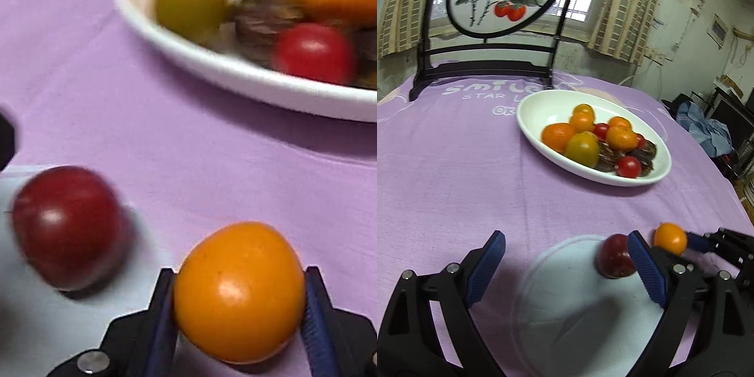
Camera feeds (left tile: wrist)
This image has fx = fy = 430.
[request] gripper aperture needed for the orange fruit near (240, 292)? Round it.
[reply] About 3 centimeters.
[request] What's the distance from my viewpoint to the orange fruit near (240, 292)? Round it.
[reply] About 10 centimeters.
